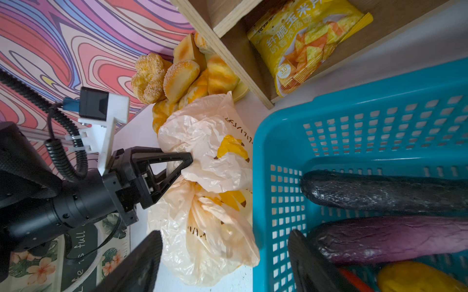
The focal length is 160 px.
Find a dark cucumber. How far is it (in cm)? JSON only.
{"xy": [379, 192], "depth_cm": 16.2}
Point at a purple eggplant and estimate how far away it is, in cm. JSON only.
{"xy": [392, 237], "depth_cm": 15.1}
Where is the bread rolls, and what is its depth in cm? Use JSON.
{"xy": [177, 78], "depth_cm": 34.6}
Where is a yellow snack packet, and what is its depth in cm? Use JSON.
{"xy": [308, 43], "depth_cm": 22.6}
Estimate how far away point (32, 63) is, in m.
0.429
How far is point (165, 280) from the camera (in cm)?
35.8
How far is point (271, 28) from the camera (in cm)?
26.8
